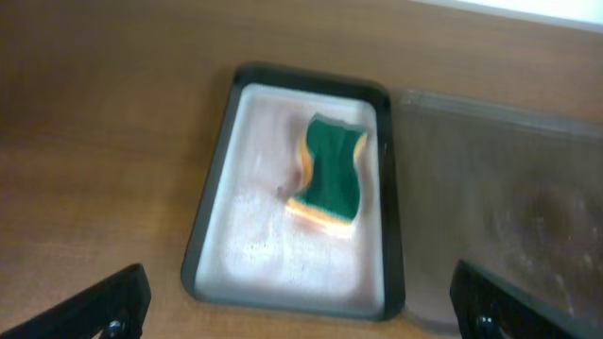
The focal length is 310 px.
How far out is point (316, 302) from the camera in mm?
280

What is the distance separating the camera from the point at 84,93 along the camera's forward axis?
0.364m

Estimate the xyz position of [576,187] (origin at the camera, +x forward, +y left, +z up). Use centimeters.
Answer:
(39.7, -36.1, -2.4)

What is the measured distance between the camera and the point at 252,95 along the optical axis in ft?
1.274

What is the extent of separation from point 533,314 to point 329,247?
0.815 ft

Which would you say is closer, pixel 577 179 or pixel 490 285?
pixel 490 285

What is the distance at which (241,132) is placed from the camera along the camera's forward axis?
0.359 metres

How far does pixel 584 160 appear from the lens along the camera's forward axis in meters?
0.424

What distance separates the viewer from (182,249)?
11.50 inches

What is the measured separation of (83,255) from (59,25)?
32.9 centimetres

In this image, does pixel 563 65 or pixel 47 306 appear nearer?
pixel 47 306

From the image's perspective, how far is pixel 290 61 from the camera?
0.441 m

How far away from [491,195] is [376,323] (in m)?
0.216

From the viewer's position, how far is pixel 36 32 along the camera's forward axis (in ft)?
1.311

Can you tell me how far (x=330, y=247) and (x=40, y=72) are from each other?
1.322ft

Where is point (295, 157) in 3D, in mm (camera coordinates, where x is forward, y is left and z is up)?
(353, 7, 14)

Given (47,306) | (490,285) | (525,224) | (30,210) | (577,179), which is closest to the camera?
(490,285)

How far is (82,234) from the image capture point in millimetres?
286

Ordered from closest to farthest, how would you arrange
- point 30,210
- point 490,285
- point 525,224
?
point 490,285, point 30,210, point 525,224

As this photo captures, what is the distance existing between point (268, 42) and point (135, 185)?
0.276 meters

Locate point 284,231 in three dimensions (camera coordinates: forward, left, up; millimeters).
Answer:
(308, 17, -62)

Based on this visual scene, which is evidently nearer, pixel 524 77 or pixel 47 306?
pixel 47 306

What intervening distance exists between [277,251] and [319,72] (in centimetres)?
26.5
